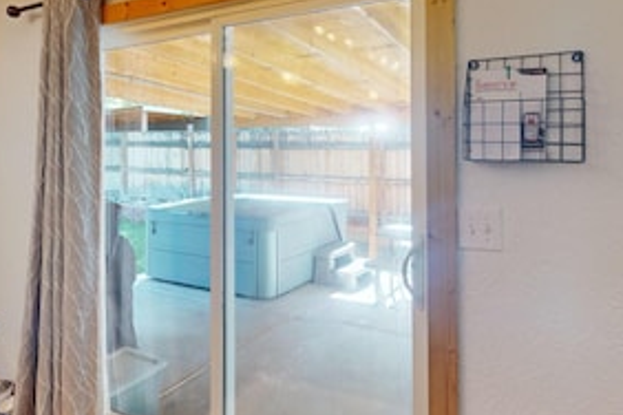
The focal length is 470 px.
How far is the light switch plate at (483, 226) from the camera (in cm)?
145.9
